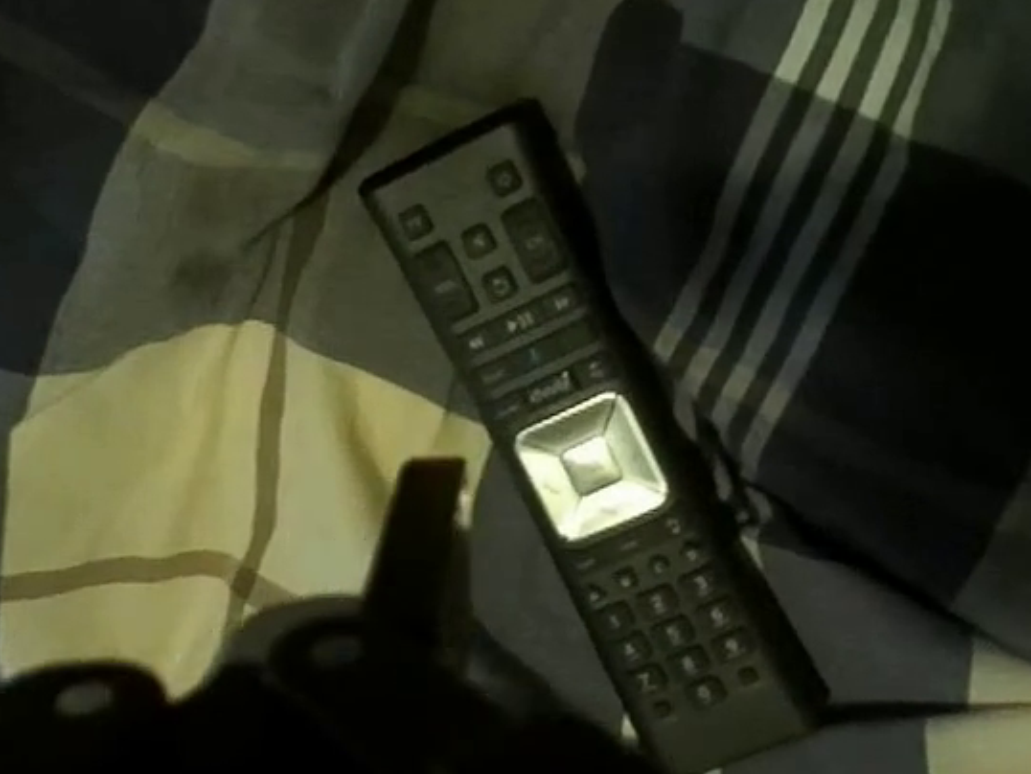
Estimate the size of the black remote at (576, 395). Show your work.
Physical size ≈ 18.4 cm
Opposite edges: (445, 139), (758, 749)
Size in pixels = √((758 − 445)² + (749 − 139)²) = 686 px
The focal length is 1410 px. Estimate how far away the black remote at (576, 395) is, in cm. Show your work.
Distance = focal length × physical size ÷ size in pixels = 1410 × 18.4 ÷ 686 = 37.8 cm
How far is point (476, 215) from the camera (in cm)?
36.1
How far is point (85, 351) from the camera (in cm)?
35.9
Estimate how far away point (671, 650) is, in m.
0.377
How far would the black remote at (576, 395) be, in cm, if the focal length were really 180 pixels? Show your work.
Distance = focal length × physical size ÷ size in pixels = 180 × 18.4 ÷ 686 = 4.8 cm
